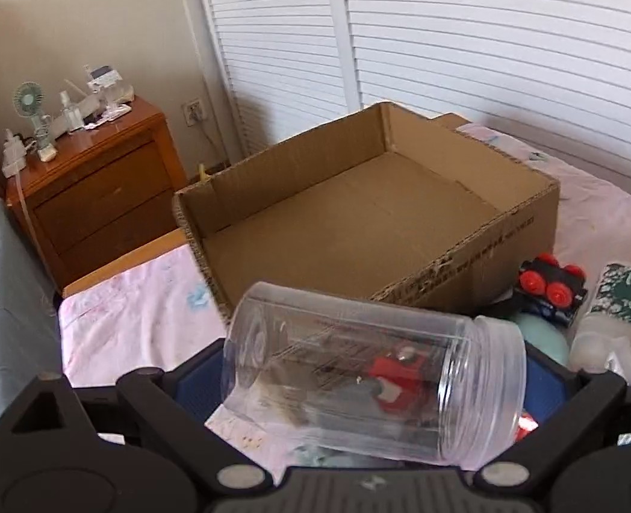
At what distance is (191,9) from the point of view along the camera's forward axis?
1.31 meters

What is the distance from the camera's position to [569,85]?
1.621ft

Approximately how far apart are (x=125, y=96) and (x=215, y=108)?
412 millimetres

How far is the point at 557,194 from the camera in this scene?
11.42 inches

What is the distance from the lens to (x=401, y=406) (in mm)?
117

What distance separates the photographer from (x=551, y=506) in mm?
48

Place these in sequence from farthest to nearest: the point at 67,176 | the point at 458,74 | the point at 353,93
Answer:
the point at 67,176
the point at 353,93
the point at 458,74

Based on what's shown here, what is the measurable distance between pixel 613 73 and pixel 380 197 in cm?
34.2

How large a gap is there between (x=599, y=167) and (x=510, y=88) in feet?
0.58

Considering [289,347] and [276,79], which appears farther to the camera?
[276,79]

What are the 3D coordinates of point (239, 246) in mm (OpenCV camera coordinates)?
(-73, -9, 425)

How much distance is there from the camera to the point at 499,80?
0.59 meters

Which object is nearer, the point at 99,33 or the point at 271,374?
the point at 271,374

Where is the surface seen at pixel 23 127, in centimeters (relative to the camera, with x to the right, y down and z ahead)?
(-92.6, -38.0, 114.0)

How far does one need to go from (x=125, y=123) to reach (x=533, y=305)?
1.08 metres

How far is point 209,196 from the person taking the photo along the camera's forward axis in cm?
43.0

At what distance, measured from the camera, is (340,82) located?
3.120 ft
